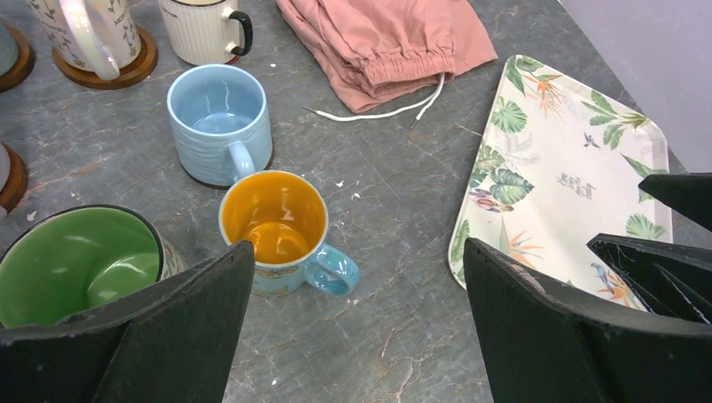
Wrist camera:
> Looking down from my wrist, is the blue cup at (216, 102) off to my left? Answer in JSON.
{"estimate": true}
> Is the green-inside cup at (85, 258) sitting left or right of the fingertips? Answer in JSON.
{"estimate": "left"}
> 16 cm forward along the gripper axis — would that still leave it short of the blue cup at (216, 102)? Answer in JSON.
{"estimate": true}
